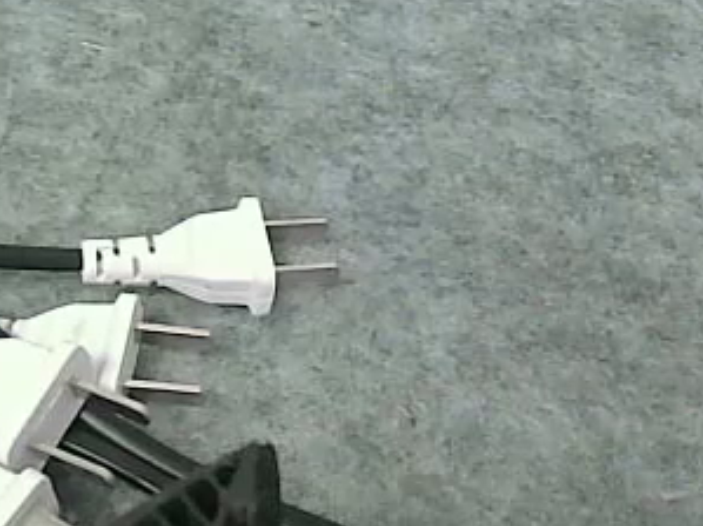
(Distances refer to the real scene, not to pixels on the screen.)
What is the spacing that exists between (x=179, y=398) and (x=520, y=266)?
0.08 metres

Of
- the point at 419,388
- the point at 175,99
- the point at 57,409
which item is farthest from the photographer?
the point at 175,99

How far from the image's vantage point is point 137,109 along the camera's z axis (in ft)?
0.79

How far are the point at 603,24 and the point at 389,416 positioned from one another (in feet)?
0.44

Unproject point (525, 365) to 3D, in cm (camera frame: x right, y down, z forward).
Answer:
(3.6, 2.1, 21.7)

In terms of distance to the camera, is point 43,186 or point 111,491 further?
point 43,186

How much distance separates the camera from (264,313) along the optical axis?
0.21 meters

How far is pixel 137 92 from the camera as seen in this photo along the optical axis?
0.795 ft

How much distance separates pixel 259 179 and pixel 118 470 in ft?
0.25

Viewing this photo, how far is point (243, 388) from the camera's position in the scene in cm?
20.4

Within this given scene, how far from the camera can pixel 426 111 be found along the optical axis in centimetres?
25.3

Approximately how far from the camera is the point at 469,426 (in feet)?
0.68

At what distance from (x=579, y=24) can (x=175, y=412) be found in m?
0.15

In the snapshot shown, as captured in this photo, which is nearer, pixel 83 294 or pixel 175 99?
pixel 83 294

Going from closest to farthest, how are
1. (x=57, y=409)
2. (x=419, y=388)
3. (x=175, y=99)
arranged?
(x=57, y=409)
(x=419, y=388)
(x=175, y=99)

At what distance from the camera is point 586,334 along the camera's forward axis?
224mm

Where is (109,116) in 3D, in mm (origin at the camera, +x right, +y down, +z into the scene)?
(-54, -33, 238)

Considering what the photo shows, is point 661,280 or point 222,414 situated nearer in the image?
point 222,414

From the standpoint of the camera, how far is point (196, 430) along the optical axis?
0.650 ft

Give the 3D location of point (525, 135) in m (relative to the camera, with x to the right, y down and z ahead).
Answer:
(0.042, -0.031, 0.253)

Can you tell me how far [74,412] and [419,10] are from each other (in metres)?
0.14

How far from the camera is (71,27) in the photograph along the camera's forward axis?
0.823 feet
